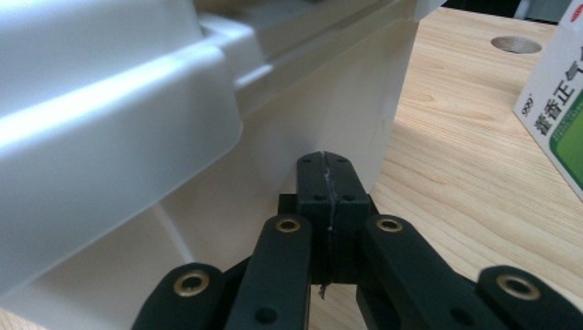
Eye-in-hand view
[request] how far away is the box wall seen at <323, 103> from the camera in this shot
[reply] 99 mm
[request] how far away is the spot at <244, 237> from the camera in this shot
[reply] 94 mm
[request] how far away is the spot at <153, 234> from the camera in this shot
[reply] 67 mm
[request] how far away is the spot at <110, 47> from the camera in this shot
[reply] 47 mm
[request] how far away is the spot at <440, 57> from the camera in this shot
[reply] 328 mm
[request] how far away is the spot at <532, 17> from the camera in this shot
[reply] 1440 mm
